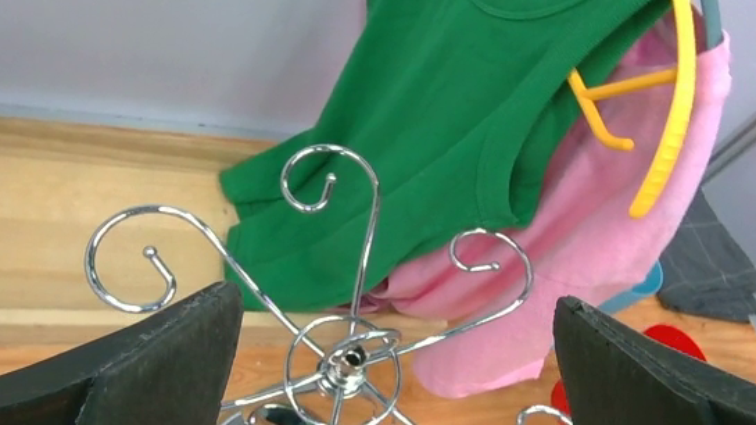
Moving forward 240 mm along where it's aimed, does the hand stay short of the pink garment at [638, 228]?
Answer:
No.
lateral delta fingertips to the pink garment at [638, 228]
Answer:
130 mm right.
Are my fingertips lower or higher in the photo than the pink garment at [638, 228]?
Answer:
Lower.
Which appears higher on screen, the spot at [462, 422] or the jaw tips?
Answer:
The jaw tips.
